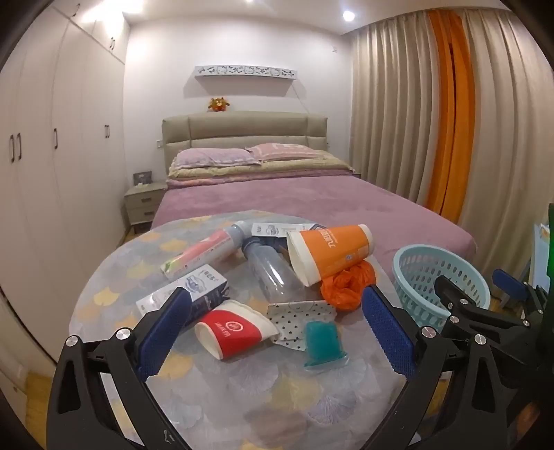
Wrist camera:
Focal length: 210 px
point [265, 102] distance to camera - 219 centimetres
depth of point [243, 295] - 31 centimetres
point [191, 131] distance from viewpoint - 190 centimetres
